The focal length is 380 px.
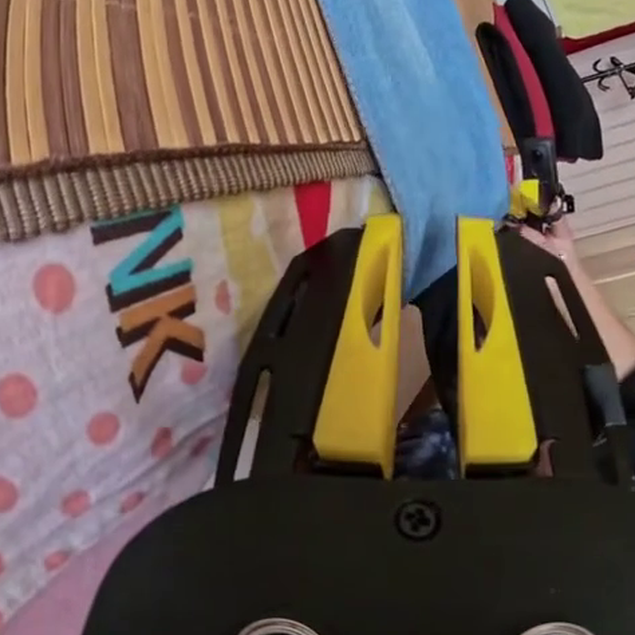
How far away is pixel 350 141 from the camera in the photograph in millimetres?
156

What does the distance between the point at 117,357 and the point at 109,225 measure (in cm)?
3.1

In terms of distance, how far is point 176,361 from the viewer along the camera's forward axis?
10.8 cm

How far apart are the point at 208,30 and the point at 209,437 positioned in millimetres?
135

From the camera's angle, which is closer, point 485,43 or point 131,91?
point 131,91

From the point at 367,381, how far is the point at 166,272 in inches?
2.31

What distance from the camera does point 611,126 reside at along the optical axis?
6.018 feet

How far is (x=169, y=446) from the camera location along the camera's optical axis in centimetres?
11.6

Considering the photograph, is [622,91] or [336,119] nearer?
[336,119]

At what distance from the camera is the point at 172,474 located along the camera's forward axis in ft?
0.40

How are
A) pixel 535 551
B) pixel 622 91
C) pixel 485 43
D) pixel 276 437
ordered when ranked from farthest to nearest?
pixel 622 91
pixel 485 43
pixel 276 437
pixel 535 551

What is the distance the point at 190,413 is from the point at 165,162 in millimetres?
74

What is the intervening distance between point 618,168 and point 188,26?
118.72 inches

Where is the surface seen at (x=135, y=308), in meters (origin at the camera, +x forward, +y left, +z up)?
(0.093, 0.046, 0.000)

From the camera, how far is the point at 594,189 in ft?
7.09

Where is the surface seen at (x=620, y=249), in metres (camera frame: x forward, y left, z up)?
(2.097, -2.169, 0.398)

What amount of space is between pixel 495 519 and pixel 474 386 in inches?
1.13

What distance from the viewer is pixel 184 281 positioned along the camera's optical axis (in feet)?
0.34

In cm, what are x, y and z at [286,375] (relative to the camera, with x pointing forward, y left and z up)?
(8.4, 0.7, -1.3)

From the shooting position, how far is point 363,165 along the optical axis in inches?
6.52

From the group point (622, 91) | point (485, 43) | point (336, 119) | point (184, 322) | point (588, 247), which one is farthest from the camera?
point (588, 247)

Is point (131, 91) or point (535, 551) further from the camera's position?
point (131, 91)

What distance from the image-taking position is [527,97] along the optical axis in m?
0.61
